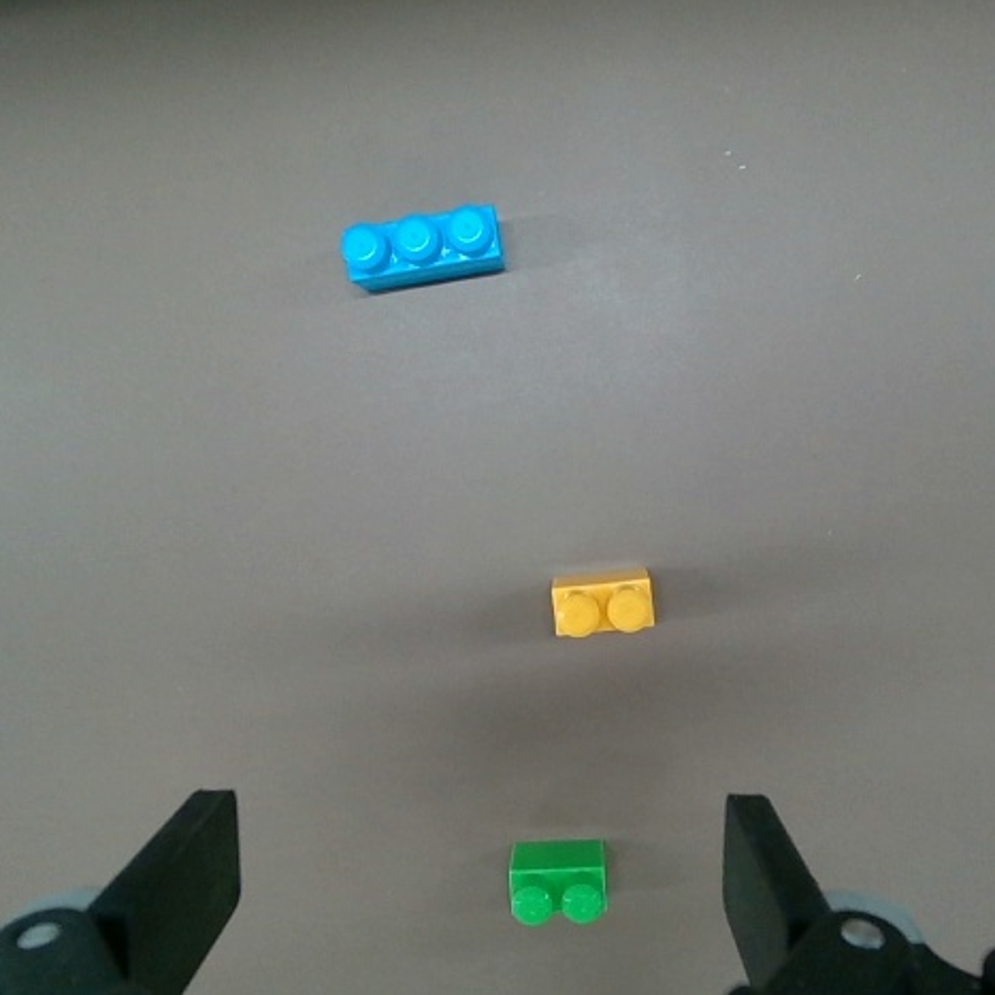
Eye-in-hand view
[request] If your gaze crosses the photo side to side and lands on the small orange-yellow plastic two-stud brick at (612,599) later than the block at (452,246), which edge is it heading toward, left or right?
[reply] Right
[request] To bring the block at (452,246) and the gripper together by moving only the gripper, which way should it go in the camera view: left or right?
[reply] Left
